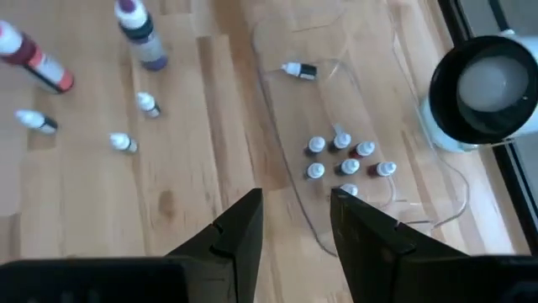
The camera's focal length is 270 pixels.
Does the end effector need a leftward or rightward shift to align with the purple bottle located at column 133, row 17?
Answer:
left
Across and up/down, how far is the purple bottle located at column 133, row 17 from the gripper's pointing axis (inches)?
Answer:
6.0 to the left, 3.4 up
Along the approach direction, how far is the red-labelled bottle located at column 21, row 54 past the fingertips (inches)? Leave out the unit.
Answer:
7.3
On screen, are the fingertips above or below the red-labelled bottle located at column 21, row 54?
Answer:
below
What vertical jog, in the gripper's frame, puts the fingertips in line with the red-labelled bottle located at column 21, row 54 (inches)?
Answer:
2.1 up
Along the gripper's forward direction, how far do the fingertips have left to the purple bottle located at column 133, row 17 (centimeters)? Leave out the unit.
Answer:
20.7
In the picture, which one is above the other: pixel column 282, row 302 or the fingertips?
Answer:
the fingertips
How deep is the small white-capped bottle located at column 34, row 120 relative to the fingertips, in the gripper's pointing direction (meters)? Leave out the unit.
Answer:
0.190
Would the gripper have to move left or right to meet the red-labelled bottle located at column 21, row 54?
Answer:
left
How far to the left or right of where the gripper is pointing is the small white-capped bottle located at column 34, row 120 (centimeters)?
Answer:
27.1 to the left
